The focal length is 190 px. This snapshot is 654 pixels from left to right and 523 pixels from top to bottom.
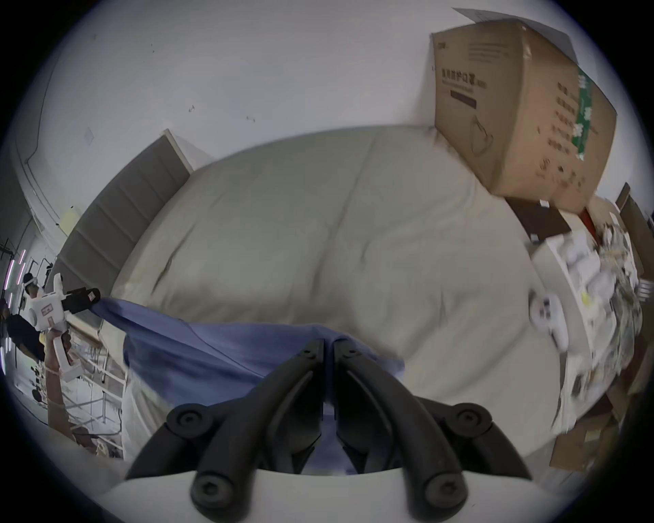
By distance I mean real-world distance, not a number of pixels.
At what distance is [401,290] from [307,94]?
0.951 meters

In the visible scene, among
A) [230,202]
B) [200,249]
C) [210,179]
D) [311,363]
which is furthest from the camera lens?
[210,179]

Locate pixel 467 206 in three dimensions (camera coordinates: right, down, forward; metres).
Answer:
(0.339, -0.135, 0.375)

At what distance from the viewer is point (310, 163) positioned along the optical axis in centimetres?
61.0

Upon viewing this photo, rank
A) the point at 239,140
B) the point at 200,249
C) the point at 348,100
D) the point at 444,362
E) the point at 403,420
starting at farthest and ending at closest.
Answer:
the point at 239,140 > the point at 348,100 > the point at 200,249 > the point at 444,362 > the point at 403,420

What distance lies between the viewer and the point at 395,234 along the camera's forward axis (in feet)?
1.200

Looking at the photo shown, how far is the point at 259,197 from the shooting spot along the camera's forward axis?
1.807 feet

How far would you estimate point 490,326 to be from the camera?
0.747 ft

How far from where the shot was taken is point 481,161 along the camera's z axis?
16.00 inches

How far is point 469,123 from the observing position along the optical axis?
40.5cm

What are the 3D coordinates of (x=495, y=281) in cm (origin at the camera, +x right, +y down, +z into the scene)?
(30.7, 3.6, 26.5)

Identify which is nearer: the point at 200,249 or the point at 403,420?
the point at 403,420

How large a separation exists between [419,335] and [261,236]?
38.9cm

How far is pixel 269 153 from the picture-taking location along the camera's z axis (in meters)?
0.778

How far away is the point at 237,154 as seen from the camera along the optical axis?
920 mm

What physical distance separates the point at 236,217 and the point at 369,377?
1.834 feet

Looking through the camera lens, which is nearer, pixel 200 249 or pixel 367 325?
pixel 367 325

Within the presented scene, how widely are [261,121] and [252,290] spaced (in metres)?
0.942

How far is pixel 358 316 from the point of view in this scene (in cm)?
29.2

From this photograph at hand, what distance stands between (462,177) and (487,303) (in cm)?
39.1

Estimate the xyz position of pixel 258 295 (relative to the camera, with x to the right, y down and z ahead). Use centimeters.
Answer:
(-13.0, 6.4, 35.0)

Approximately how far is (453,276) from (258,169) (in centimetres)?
75.6

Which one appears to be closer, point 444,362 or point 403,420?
point 403,420
